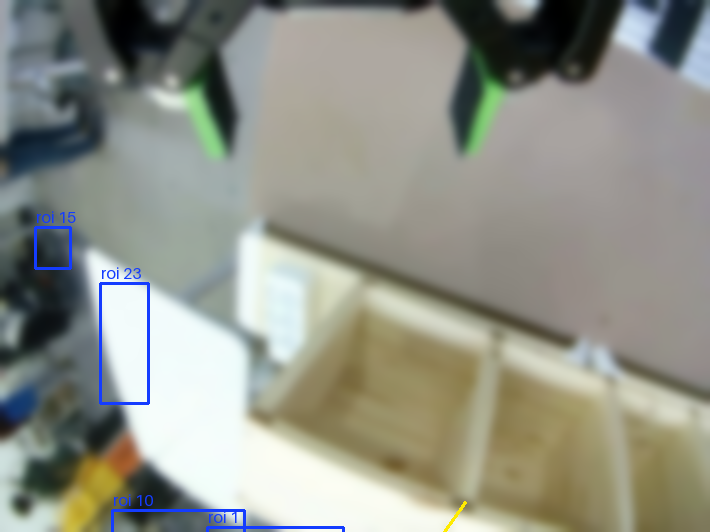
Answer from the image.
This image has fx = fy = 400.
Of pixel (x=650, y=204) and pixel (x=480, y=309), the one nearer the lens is pixel (x=650, y=204).
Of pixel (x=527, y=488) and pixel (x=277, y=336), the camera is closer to pixel (x=527, y=488).
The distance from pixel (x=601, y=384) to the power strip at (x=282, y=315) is 48.5 cm.
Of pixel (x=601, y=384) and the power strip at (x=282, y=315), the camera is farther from the power strip at (x=282, y=315).
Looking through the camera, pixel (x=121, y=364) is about 117.5 cm away.
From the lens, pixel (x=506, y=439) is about 55.4 cm away.
